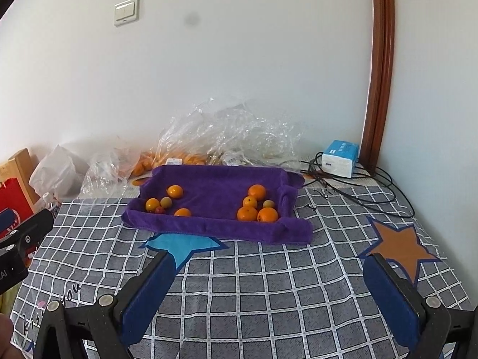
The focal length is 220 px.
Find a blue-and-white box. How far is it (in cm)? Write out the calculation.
Location: (339, 157)
Endpoints: (322, 154), (356, 161)
Size in the image = √((356 − 322)² + (161 − 154)²) = 35 px
True size ≈ 9.6 cm
Distance = focal length × true size ÷ size in the image = 220 × 9.6 ÷ 35 = 60.3 cm
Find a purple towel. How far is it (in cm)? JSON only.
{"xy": [214, 190], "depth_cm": 51.6}
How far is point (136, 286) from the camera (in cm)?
7.2
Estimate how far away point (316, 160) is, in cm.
67.6
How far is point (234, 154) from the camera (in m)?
0.593
